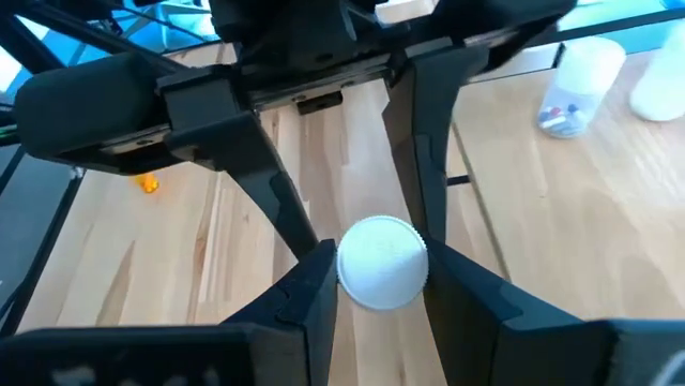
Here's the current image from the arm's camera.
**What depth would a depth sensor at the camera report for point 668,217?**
About 0.208 metres.

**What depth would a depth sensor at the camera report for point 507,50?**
About 0.143 metres.

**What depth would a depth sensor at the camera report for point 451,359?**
About 0.080 metres.

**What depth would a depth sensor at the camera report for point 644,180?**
About 0.223 metres.

